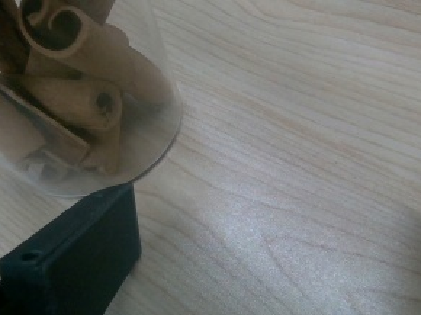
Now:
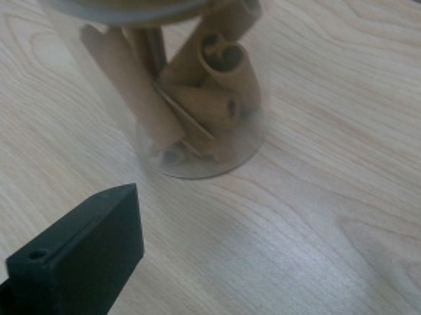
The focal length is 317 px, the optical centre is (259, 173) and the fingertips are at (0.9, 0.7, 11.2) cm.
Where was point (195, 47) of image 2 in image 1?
[18, 19]
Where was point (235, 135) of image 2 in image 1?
[139, 138]
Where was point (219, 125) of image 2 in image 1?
[94, 126]
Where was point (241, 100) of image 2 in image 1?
[124, 92]
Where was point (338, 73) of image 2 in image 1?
[270, 55]
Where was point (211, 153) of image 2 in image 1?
[92, 163]
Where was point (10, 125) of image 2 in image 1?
out of view
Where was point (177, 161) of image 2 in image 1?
[60, 177]
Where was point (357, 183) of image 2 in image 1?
[290, 189]
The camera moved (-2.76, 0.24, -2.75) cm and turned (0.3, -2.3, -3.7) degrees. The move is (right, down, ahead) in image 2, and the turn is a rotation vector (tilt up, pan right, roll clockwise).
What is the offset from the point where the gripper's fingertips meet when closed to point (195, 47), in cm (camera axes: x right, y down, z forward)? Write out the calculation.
In image 1: (18, 19)
Lens distortion: small
Without the rotation = (18, 19) rotated by (-0.3, 2.3, 3.7) degrees = (48, 11)
Shift in x = 48 - 195 = -147 px
Pixels from centre = 48 - 259 = -211 px
Depth = (focal length * move right - pixels from centre * move ahead) / shift = (317 * (-2.76) - (-211) * (-2.75)) / (-147) = (-874.92 - 580.25) / (-147) = -1455.17 / (-147) = 9.9 cm
Right of the camera = (x - centre x) * depth / focal length = (195 - 259) * 9.9 / 317 = -2.0 cm
Down from the camera = (y - centre y) * depth / focal length = (47 - 173) * 9.9 / 317 = -3.9 cm
Offset = (right, down, depth) - fingertips = (-2.0, -3.9, 9.9) - (0.9, 0.7, 11.2) = (-2.9, -4.6, -1.3) cm
Would the fingertips close on that exact spot? no
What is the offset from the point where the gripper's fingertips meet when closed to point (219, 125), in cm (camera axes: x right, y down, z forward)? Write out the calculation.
In image 1: (94, 126)
Lens distortion: small
Without the rotation = (94, 126) rotated by (-0.3, 2.3, 3.7) degrees = (113, 119)
Shift in x = 113 - 219 = -106 px
Pixels from centre = 113 - 259 = -146 px
Depth = (focal length * move right - pixels from centre * move ahead) / shift = (317 * (-2.76) - (-146) * (-2.75)) / (-106) = (-874.92 - 401.5) / (-106) = -1276.42 / (-106) = 12.0 cm
Right of the camera = (x - centre x) * depth / focal length = (219 - 259) * 12.0 / 317 = -1.5 cm
Down from the camera = (y - centre y) * depth / focal length = (125 - 173) * 12.0 / 317 = -1.8 cm
Offset = (right, down, depth) - fingertips = (-1.5, -1.8, 12.0) - (0.9, 0.7, 11.2) = (-2.4, -2.5, 0.8) cm
Would the fingertips close on that exact spot? no
